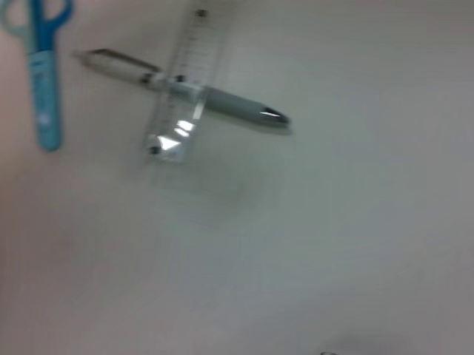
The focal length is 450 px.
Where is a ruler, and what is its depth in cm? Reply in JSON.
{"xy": [173, 125], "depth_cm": 27.1}
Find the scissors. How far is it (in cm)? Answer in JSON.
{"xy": [37, 33], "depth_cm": 30.8}
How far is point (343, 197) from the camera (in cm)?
25.8
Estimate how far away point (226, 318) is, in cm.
25.1
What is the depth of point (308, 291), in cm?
24.8
